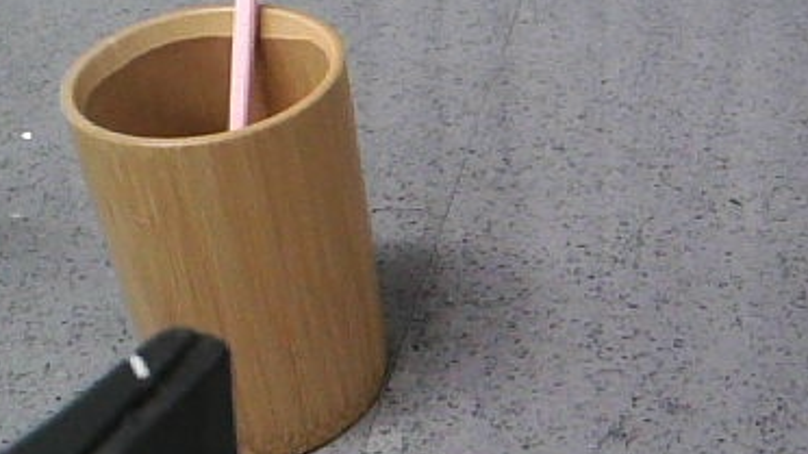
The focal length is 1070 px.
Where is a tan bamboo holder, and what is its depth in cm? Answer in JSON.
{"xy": [240, 237], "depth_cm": 30.6}
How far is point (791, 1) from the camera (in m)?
0.609
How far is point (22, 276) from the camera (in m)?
0.439
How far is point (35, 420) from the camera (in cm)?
37.6
